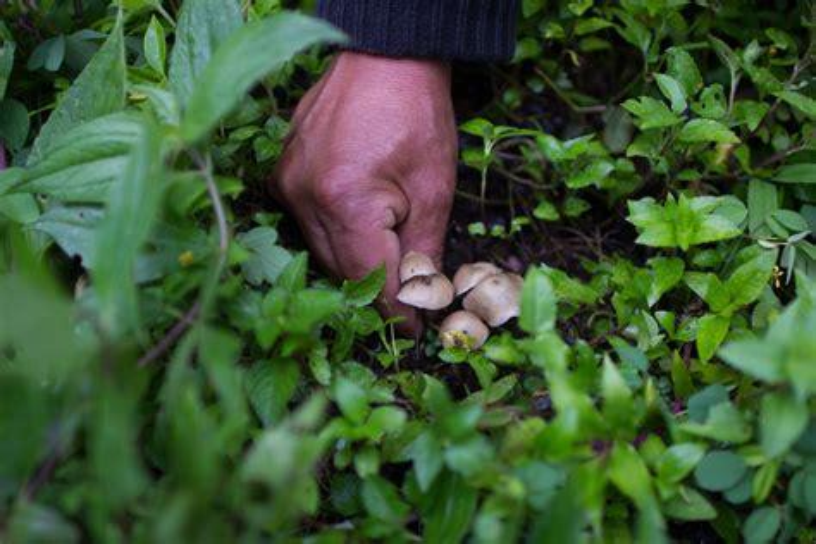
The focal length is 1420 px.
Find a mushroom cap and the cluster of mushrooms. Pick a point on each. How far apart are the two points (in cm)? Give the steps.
Mushroom cap: at (496, 298), depth: about 75.0 cm
Cluster of mushrooms: at (477, 300), depth: about 75.9 cm
Difference across the image: about 1.0 cm
Depth difference = 75.9 - 75.0 = 0.9 cm
Distance = sqrt(difference across the image^2 + depth difference^2) = sqrt(1.0^2 + 0.9^2) = 1.3 cm
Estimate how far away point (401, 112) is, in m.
0.78
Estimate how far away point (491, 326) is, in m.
0.76
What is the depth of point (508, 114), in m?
0.90
